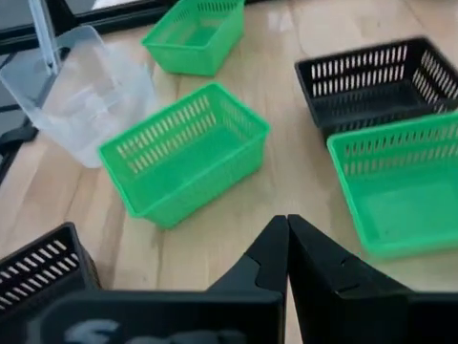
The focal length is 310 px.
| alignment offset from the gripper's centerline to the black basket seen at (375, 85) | Right: 138 mm / up: 24 mm. |
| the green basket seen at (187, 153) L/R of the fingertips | Left. |
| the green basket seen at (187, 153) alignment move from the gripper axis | Left: 93 mm / down: 52 mm. |
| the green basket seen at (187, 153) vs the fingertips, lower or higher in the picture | Higher. |
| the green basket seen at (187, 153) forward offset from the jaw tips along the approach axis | 260 mm. |
